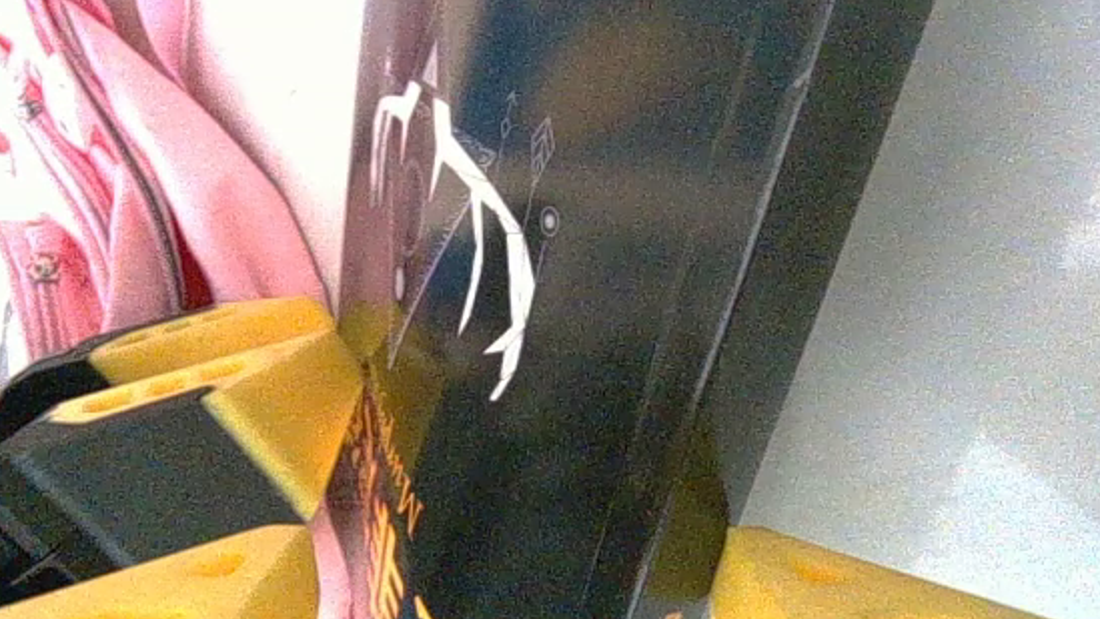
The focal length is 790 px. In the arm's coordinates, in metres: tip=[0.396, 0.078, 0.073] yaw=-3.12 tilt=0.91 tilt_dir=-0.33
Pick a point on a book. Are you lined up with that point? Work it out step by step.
Book: at (628, 305)
Where the gripper would land if lowered vertically: (550, 550)
Gap right in the image ≈ 0.011 m
Gap up in the image ≈ 0.033 m
Image right, in the arm's axes = (cos(yaw), sin(yaw)) = (cos(-3.12), sin(-3.12)) = (-1.000, -0.022)
Image up, in the arm's axes = (-sin(yaw), cos(yaw)) = (0.022, -1.000)
Move = gap right · image right + gap up · image up = 0.011 · (-1.000, -0.022) + 0.033 · (0.022, -1.000) = (-0.010, -0.033) m
Goal = tip + move = (0.396, 0.078) + (-0.010, -0.033) = (0.386, 0.045) m
Distance to move = √((-0.010)² + (-0.033)²) = 0.034 m
Lined up (within 0.02 m)? 0.034 ≥ 0.02, so no
